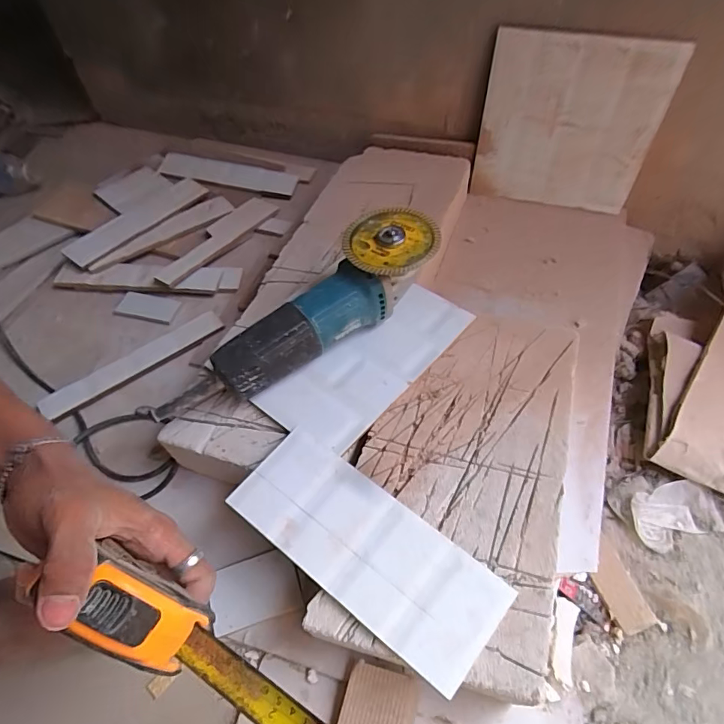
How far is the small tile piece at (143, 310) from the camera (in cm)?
65.7
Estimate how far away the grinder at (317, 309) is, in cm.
47.4
